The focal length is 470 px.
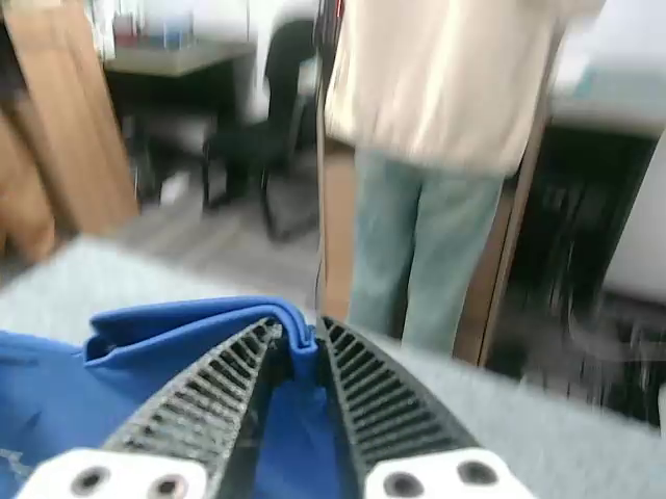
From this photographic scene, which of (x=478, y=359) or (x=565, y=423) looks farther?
(x=478, y=359)

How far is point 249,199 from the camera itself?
83.76 inches

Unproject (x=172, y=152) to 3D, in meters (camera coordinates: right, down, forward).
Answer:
(-0.805, -0.472, 2.466)

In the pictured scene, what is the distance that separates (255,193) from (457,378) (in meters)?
1.760

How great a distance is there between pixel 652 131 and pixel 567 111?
22.1 cm

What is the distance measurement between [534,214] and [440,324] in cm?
61.7

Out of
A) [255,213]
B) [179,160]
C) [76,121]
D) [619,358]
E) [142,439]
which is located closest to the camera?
[142,439]

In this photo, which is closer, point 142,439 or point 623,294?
point 142,439

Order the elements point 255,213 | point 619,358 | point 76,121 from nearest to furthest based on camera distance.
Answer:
point 619,358 < point 76,121 < point 255,213

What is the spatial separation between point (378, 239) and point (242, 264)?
83.7 cm

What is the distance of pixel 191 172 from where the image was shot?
2.349m

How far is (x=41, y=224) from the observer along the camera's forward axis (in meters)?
1.682

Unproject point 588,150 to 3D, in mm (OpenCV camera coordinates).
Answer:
(716, -254, 1301)

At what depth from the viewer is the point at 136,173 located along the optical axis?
2168 mm

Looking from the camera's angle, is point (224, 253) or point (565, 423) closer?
point (565, 423)

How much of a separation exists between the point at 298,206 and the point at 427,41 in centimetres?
133.7

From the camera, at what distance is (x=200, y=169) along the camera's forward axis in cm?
235.8

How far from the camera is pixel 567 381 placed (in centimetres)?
125.9

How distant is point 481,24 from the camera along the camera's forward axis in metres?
0.693

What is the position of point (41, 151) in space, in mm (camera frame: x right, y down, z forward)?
(-1007, -324, 1674)

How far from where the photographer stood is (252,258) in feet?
5.848

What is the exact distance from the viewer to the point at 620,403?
1192 millimetres

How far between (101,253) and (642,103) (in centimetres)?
133.5
